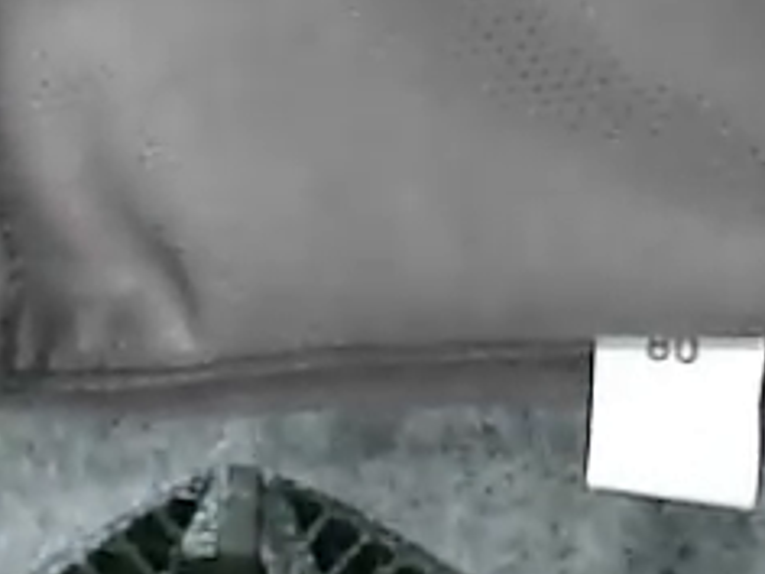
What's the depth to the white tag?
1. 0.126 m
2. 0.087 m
1. 0.126 m
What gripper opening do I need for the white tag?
0.014 m.
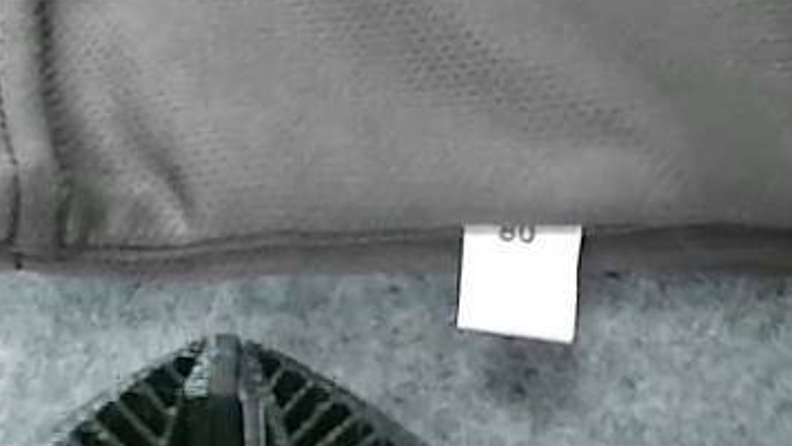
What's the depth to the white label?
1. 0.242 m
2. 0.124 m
2. 0.124 m
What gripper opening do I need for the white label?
0.014 m.
